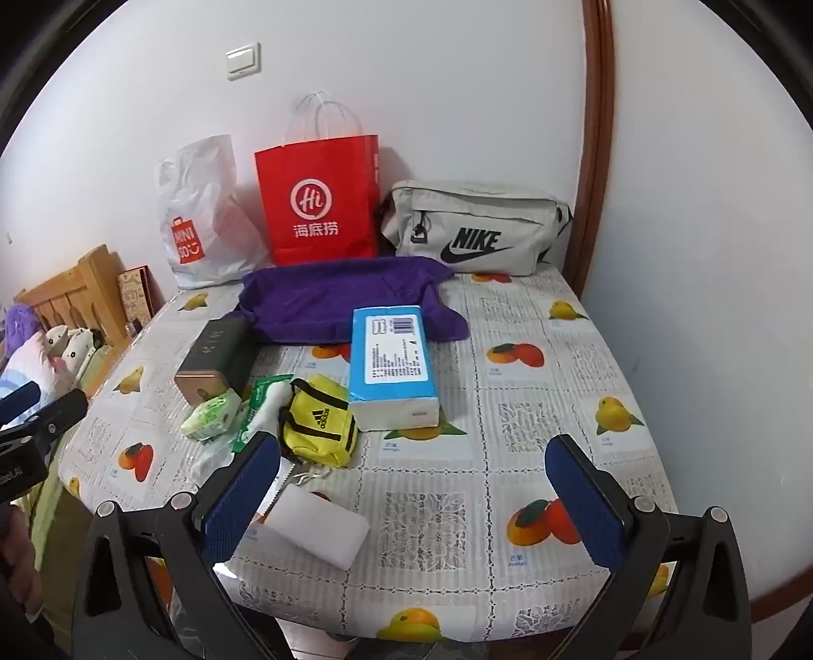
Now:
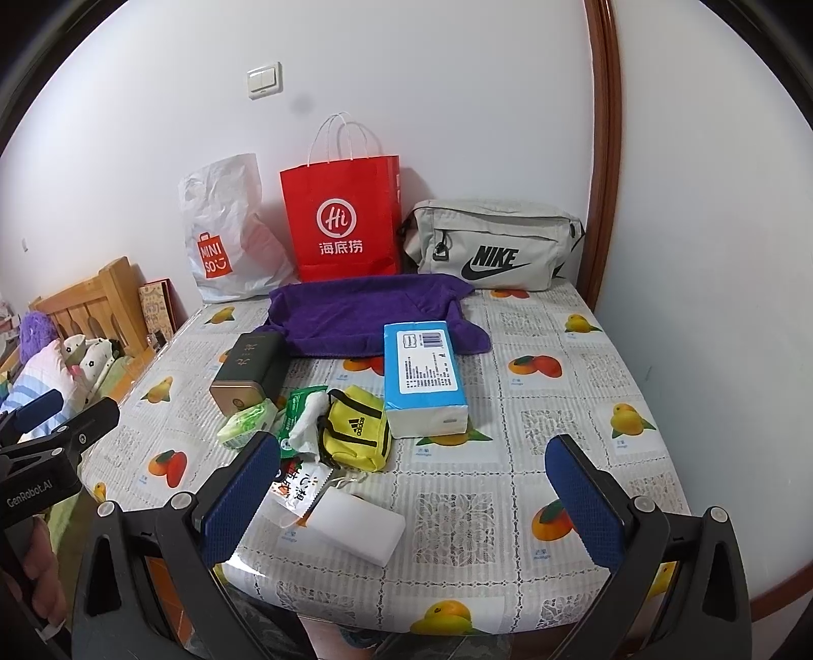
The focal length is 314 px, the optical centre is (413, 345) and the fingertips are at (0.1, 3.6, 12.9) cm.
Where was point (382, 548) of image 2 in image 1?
[345, 550]
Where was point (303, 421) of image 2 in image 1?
[263, 412]
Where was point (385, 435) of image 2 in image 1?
[351, 428]
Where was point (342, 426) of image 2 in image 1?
[305, 418]
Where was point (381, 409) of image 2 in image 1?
[347, 400]
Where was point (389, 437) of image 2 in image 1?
[355, 430]
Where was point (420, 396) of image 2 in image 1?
[387, 386]
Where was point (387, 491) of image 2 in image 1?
[352, 489]
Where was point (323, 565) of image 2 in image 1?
[285, 566]
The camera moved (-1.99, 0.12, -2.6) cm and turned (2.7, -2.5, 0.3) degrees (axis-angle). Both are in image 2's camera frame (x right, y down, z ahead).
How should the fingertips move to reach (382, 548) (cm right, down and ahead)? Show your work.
In image 1: (345, 550)
Lens distortion: too large to triangulate
Depth by eye ~ 23.7 cm
Right of the camera ~ -2.7 cm
Down from the camera ~ 18.2 cm
From the fingertips = (right, down, depth) - fingertips = (-2.7, 18.2, 23.7) - (0.1, 3.6, 12.9) = (-2.8, 14.6, 10.8) cm
Would closing now pinch that exact spot? no
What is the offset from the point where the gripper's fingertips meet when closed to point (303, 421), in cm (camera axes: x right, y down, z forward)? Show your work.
In image 1: (263, 412)
Lens distortion: too large to triangulate
Depth by eye ~ 29.7 cm
Right of the camera ~ -11.1 cm
Down from the camera ~ 7.7 cm
From the fingertips = (right, down, depth) - fingertips = (-11.1, 7.7, 29.7) - (0.1, 3.6, 12.9) = (-11.2, 4.1, 16.8) cm
Would closing now pinch that exact spot? no
